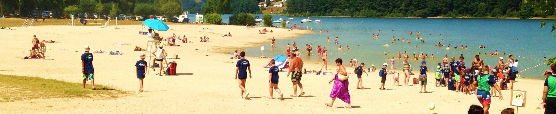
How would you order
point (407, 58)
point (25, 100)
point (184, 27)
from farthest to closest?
point (184, 27) > point (407, 58) > point (25, 100)

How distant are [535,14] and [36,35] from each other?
32634 mm

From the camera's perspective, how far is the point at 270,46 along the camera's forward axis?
40.1 m

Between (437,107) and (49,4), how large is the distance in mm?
72698

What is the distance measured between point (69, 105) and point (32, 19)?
188 ft

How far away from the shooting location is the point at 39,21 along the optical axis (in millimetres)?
57812

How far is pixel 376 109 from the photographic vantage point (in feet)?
38.3

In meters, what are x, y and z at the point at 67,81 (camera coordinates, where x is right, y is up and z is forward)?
(-6.00, -0.71, 14.62)

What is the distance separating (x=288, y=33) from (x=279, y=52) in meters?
25.1

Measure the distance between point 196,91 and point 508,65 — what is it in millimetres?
13658

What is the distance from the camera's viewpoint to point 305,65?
26141 millimetres

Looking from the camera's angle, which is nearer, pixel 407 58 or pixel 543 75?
pixel 407 58

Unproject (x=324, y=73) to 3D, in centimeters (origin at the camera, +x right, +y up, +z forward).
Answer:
(188, -66, 2064)

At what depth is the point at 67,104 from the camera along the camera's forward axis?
10.4 metres

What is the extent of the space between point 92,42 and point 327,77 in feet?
62.3

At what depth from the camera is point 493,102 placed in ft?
43.2

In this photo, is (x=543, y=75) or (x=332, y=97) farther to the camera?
(x=543, y=75)

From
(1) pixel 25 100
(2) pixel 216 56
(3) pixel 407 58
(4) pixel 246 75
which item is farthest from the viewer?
(2) pixel 216 56

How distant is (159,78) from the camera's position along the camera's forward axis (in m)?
16.7

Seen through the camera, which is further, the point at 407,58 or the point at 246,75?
the point at 407,58

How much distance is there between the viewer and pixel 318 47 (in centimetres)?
3138

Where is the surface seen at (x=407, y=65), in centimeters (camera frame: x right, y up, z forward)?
(409, -26, 1630)

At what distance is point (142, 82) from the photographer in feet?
45.0
